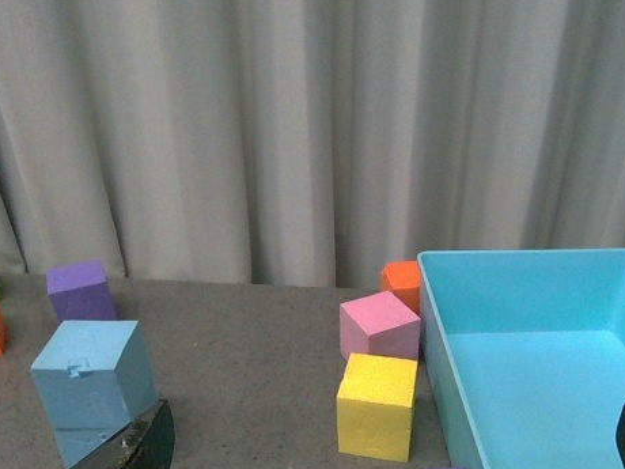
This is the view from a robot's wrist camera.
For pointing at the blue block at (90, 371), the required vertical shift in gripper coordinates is down.
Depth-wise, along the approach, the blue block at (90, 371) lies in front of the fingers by 0.223m.
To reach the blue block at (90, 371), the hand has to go left.
